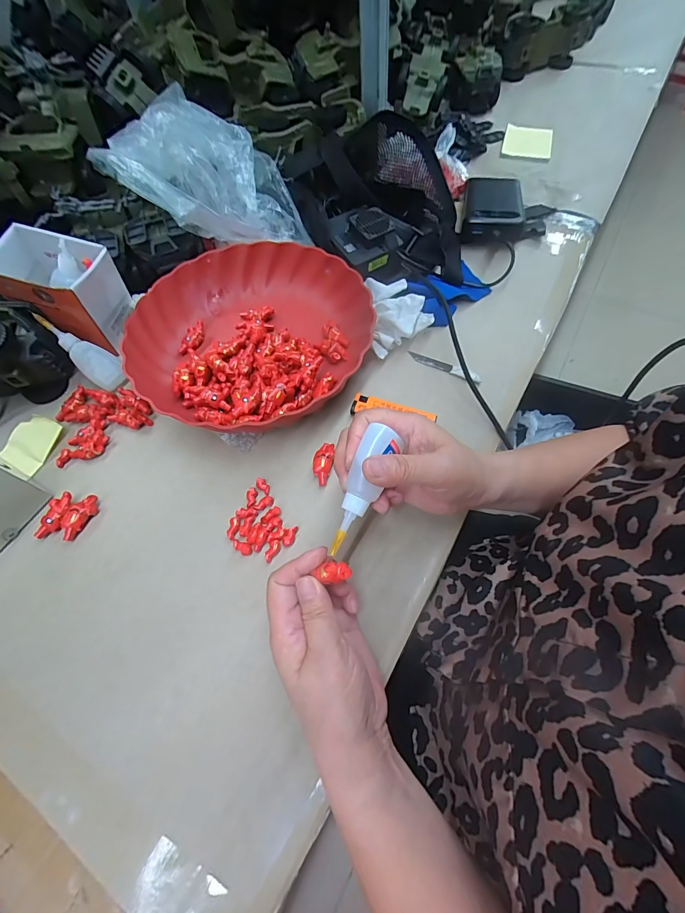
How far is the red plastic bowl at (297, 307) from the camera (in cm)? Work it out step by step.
Edge pixels: (123, 336), (373, 336)
Actual span ≈ 26.2 cm
Span in pixels = 373 - 123 = 250 px
Focal length ≈ 370 px
Depth = focal length * actual span / span in pixels = 370 * 26.2 / 250 = 38.8 cm
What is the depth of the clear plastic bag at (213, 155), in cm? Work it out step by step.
Edge pixels: (130, 122), (311, 245)
Actual span ≈ 23.9 cm
Span in pixels = sqrt((311 - 130)^2 + (245 - 122)^2) = 219 px
Depth = focal length * actual span / span in pixels = 370 * 23.9 / 219 = 40.4 cm
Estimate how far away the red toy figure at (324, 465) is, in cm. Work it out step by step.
Edge pixels: (325, 443), (319, 486)
Actual span ≈ 4.0 cm
Span in pixels = sqrt((325 - 319)^2 + (486 - 443)^2) = 43 px
Depth = focal length * actual span / span in pixels = 370 * 4.0 / 43 = 34.4 cm
